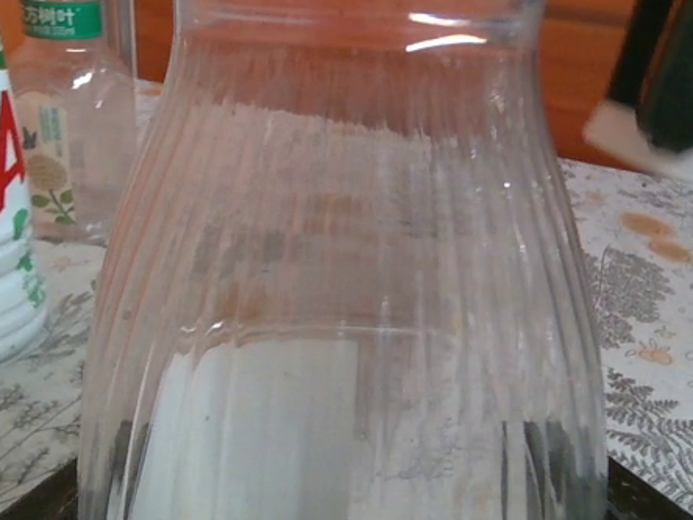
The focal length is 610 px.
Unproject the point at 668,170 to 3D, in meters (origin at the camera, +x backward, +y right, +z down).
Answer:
(-0.165, 0.087, -0.024)

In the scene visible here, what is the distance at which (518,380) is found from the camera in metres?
0.07

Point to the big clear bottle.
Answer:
(342, 308)

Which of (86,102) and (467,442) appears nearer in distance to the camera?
(467,442)

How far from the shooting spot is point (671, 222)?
47.8 cm

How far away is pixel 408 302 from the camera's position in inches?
2.70

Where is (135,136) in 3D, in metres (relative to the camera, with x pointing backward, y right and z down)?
(-0.365, -0.129, -0.075)

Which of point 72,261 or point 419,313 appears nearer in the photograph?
point 419,313

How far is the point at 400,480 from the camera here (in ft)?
0.21

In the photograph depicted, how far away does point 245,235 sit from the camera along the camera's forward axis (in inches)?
2.74

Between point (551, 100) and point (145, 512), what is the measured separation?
0.62m

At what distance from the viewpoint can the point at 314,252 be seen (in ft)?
0.23

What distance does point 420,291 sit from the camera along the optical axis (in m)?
0.07

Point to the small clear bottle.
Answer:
(61, 105)

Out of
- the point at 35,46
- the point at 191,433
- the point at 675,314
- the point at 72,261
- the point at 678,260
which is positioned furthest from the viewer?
the point at 678,260

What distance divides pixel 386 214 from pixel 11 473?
20.7 centimetres

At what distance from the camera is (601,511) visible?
6.9 cm

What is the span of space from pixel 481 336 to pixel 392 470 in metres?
0.02

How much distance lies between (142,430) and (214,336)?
0.01 meters
